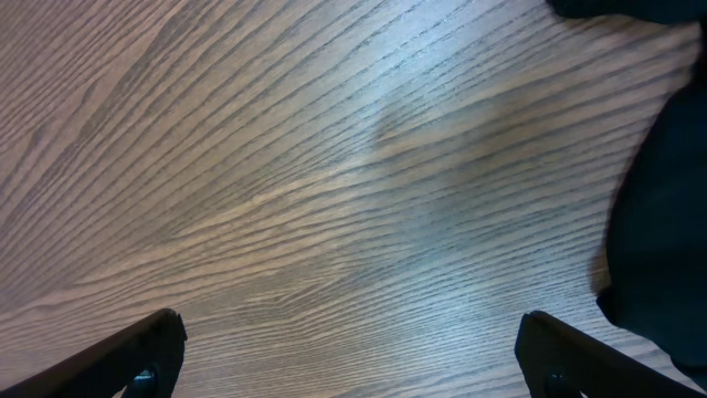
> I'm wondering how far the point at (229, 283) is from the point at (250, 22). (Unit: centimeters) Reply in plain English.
About 18.3 centimeters apart.
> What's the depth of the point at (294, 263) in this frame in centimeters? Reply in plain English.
It's about 25.0 centimeters away.
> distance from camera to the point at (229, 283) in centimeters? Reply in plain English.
That's 27.4 centimeters.
